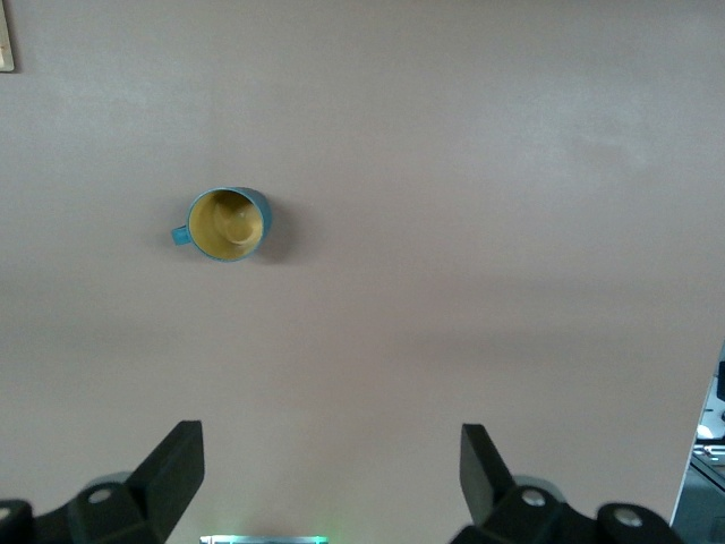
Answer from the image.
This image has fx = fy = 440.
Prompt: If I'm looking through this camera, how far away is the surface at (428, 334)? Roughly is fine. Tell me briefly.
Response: About 62 cm.

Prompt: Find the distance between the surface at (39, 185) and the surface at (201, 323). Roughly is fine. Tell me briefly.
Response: I'd say 26 cm.

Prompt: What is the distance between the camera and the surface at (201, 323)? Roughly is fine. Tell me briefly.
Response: Roughly 60 cm from the viewpoint.

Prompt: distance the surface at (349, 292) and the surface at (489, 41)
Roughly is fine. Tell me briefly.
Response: 36 cm

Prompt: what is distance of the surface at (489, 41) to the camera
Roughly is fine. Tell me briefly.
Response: It's roughly 54 cm from the lens.

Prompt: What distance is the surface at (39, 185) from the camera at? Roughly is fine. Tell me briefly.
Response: 54 cm.

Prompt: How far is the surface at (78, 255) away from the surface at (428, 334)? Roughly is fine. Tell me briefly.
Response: approx 48 cm

